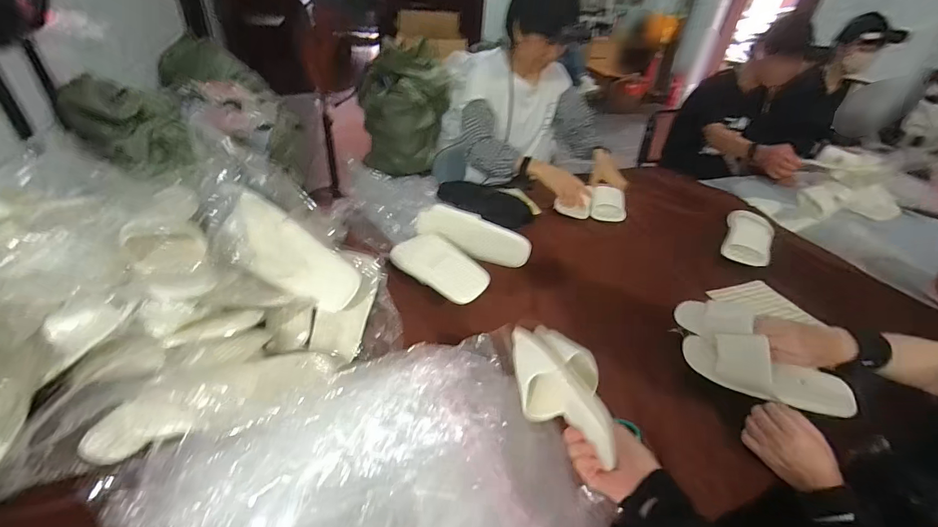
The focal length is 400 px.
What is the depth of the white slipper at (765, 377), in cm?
63.8
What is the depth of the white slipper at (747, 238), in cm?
106.1
